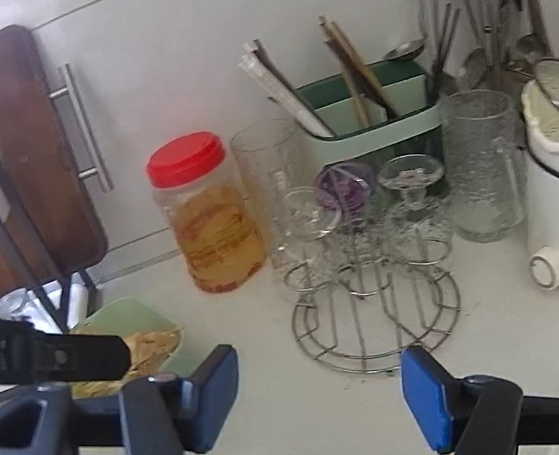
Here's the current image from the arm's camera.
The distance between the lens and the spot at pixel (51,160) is 20.6 in.
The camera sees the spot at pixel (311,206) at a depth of 17.8 in.
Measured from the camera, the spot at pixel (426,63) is 22.3 in away.
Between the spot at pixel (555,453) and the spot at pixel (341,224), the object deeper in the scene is the spot at pixel (341,224).
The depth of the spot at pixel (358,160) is 21.1 in.
